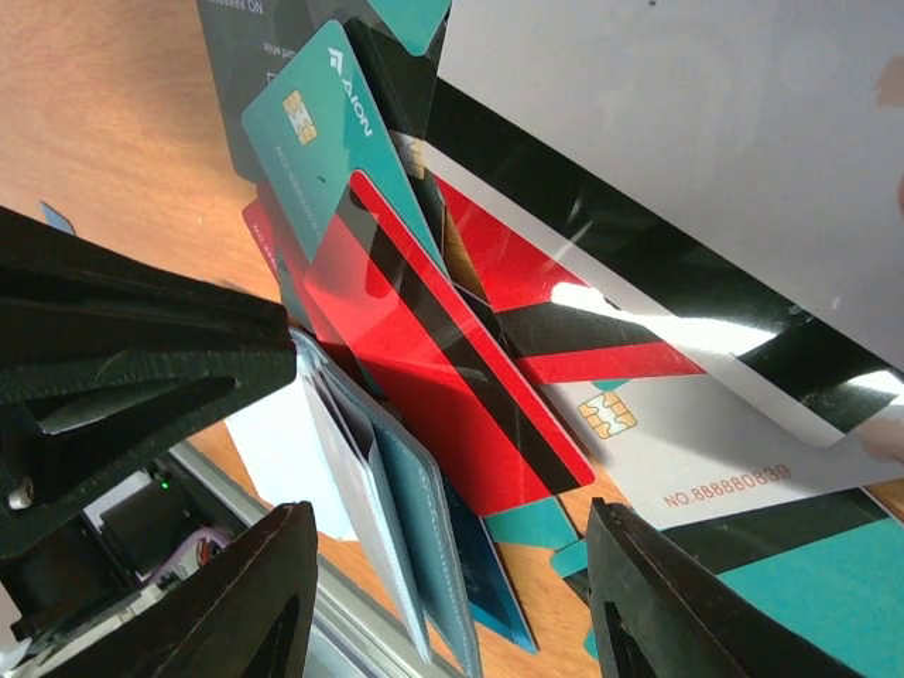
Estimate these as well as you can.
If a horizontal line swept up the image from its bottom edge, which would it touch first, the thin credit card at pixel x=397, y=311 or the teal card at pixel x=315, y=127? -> the thin credit card
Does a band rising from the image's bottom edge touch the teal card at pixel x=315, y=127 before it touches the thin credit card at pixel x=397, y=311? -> no
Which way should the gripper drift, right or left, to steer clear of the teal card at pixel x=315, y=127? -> right
